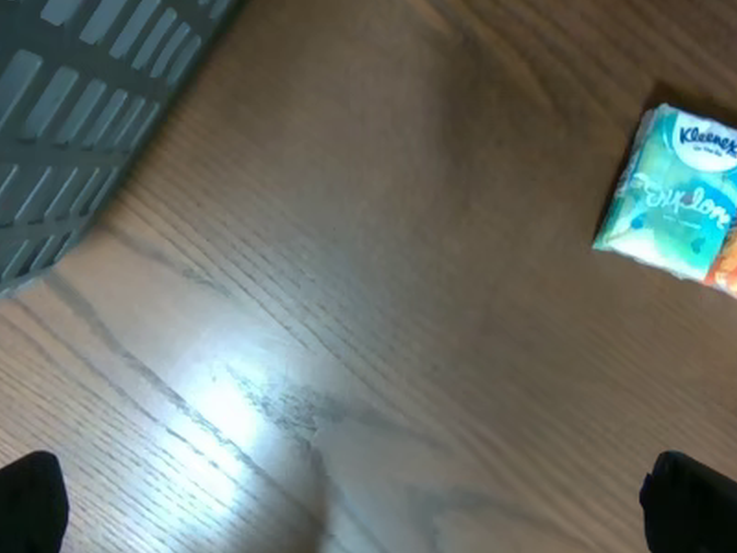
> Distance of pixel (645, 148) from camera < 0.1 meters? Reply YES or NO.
NO
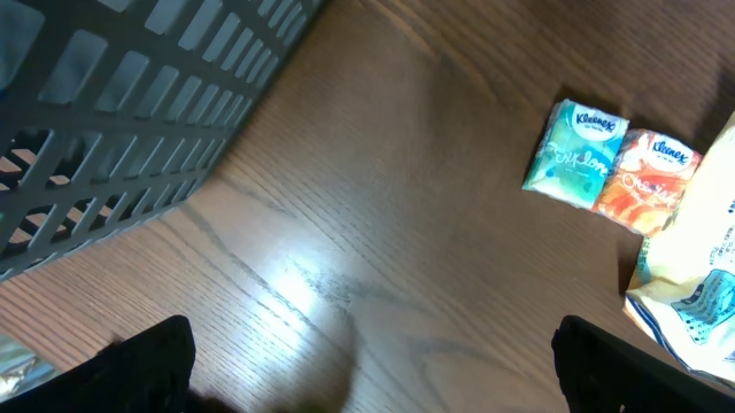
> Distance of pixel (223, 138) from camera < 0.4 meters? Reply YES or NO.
YES
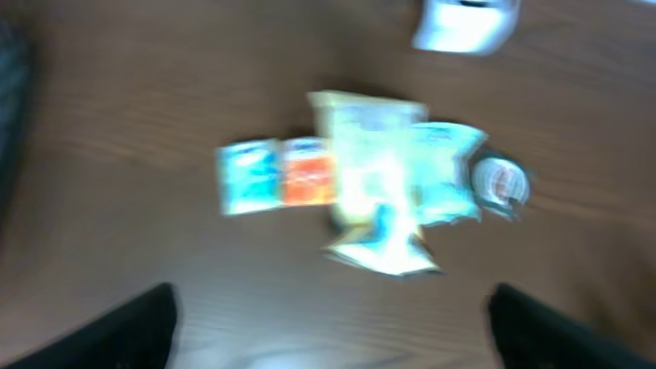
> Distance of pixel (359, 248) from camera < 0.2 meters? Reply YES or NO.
NO
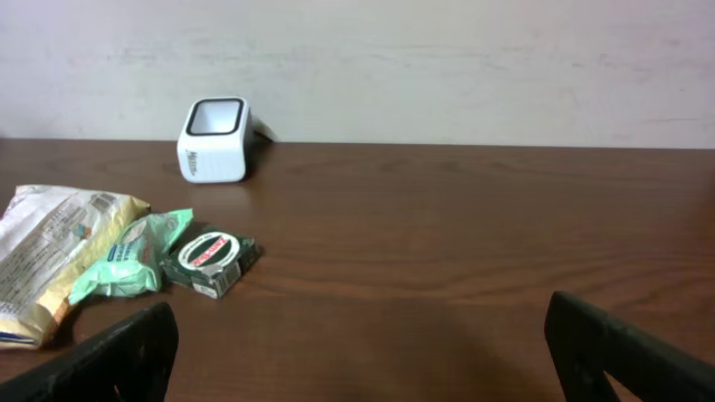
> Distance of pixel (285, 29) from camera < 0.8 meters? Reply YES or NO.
YES
